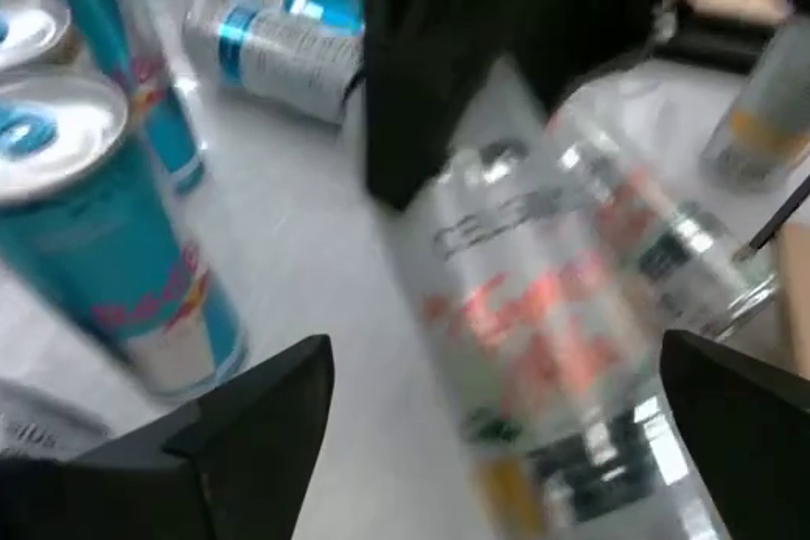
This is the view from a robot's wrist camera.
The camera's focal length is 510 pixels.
Give me the fingertip distance to the blue-tab can seen at x=62, y=196.
The distance from the fingertips to the blue-tab can seen at x=62, y=196 is 11.7 centimetres.
Would you say the silver aluminium can seen at x=275, y=55 is left or right of the gripper?
For alignment with the silver aluminium can seen at x=275, y=55, the direction of travel is left.
In the wrist cam, what up/down offset separates the end effector's pointing axis from the silver aluminium can seen at x=275, y=55?
The TCP, moving up or down in the tool frame to center on the silver aluminium can seen at x=275, y=55, needs to go 7.5 centimetres up.
